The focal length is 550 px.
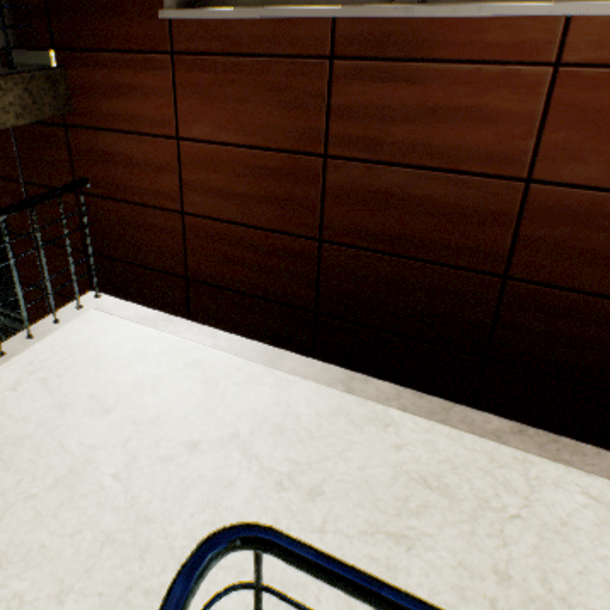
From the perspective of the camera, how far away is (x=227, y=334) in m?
3.90

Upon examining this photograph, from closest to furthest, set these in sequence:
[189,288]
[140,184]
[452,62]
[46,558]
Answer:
[46,558], [452,62], [140,184], [189,288]

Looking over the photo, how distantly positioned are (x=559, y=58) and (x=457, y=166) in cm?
59

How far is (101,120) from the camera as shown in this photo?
3541mm

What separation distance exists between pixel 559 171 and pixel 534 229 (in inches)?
11.4

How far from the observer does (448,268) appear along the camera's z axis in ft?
9.97

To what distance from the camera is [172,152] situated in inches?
135

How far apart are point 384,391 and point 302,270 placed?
893mm

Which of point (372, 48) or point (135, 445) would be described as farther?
point (135, 445)

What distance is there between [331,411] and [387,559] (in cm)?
96

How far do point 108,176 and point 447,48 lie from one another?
93.4 inches

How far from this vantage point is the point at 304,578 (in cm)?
233

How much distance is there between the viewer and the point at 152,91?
328cm

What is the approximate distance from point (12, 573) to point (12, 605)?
0.15 m

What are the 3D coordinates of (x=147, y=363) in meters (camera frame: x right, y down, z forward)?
(-1.07, 0.39, 3.54)

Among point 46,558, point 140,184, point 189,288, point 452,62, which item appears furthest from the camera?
point 189,288

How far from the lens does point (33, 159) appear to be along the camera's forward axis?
3981 mm

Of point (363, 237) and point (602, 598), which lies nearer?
point (602, 598)

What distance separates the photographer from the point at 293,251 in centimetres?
338

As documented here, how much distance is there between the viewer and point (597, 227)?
8.79 ft

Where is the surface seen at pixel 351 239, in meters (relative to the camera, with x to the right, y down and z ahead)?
(0.24, -0.38, 3.19)

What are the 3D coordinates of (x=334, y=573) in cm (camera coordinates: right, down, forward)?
(6, 61, 129)

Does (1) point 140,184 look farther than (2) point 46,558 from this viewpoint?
Yes
